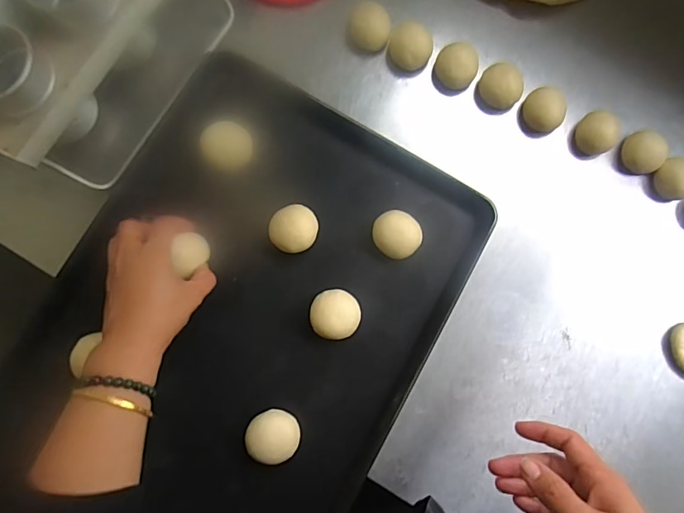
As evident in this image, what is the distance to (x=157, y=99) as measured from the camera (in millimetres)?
606

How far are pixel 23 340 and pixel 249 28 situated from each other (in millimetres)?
455

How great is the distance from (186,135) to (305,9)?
0.237m

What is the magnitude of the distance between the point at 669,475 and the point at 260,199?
2.049ft

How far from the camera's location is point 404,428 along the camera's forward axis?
21.03 inches

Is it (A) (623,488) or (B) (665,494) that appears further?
(B) (665,494)

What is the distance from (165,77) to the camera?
0.598 meters

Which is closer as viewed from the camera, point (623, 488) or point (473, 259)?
point (623, 488)

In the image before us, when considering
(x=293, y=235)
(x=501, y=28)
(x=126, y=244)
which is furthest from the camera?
(x=501, y=28)

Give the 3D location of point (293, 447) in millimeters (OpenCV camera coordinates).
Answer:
(-52, 216, 510)

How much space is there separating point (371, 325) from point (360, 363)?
4.6cm

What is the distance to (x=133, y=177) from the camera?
0.548 m

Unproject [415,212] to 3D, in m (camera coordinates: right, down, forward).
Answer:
(0.094, -0.055, 0.552)

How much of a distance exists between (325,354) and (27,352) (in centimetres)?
32.3

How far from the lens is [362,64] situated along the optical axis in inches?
22.98

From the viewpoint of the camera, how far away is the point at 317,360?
21.37 inches

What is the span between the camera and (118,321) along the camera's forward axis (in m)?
0.430

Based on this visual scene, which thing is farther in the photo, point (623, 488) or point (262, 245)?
point (262, 245)

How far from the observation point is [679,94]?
573 millimetres

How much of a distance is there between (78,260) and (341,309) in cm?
29.8

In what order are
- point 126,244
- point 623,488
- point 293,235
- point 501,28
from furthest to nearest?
point 501,28, point 293,235, point 126,244, point 623,488

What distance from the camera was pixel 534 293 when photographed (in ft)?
1.801

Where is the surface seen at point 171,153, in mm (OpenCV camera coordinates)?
(-200, -122, 555)
